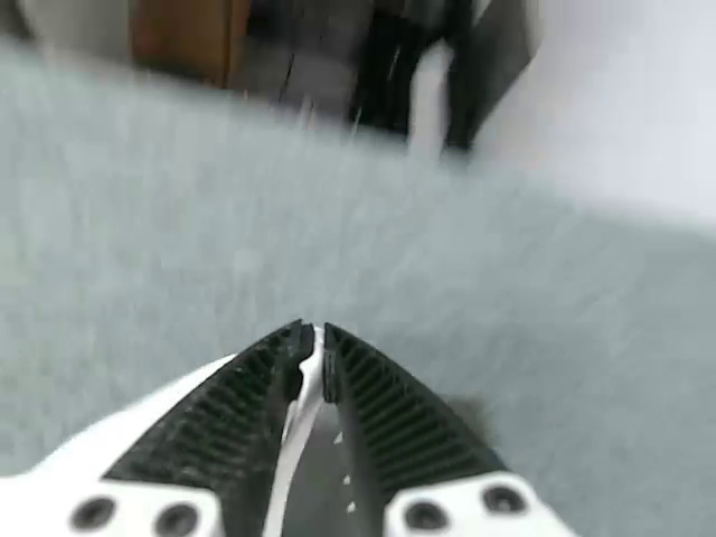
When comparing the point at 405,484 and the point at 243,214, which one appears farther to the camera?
the point at 243,214

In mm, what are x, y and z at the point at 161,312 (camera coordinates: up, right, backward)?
(-31, -114, -308)

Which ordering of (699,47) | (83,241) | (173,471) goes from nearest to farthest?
(173,471), (83,241), (699,47)

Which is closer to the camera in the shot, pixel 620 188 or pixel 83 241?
pixel 83 241

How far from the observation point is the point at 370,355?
120 mm

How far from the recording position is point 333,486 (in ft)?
0.883

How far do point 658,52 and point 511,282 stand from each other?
0.510 m

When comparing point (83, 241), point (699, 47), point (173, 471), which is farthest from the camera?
point (699, 47)

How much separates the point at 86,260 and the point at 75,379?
0.073m

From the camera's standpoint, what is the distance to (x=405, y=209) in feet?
1.219

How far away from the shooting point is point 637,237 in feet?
1.316

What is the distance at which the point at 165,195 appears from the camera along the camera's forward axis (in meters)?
0.339

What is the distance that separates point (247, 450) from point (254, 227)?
26.4 cm

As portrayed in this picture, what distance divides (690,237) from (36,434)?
47.6 cm

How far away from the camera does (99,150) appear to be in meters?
0.344

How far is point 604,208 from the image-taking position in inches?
16.04

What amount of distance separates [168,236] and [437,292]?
0.601ft

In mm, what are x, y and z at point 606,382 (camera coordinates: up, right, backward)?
(-82, 175, -348)

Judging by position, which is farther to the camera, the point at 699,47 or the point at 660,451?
the point at 699,47

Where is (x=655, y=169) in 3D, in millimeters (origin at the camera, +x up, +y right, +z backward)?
(117, 385, -646)

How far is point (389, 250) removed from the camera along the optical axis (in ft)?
1.169

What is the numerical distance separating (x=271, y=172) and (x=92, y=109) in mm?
131

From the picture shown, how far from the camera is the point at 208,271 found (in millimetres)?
324
